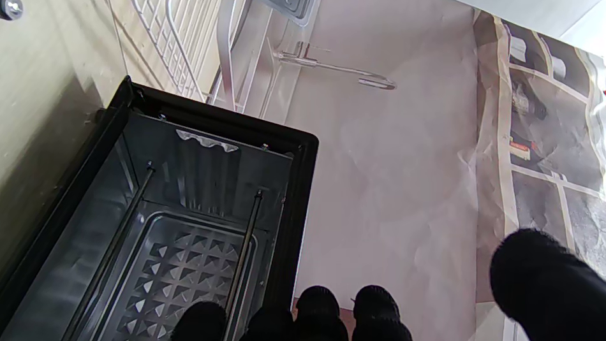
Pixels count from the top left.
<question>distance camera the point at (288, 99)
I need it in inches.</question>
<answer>Roughly 29.8 inches.</answer>
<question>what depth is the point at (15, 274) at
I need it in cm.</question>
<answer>Roughly 21.6 centimeters.</answer>
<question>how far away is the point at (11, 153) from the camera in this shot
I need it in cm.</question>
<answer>Roughly 22.7 centimeters.</answer>
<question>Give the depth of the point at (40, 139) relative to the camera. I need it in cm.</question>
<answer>Roughly 25.0 centimeters.</answer>
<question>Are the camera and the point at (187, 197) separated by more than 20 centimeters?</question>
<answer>Yes.</answer>
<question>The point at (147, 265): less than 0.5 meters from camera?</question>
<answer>Yes.</answer>
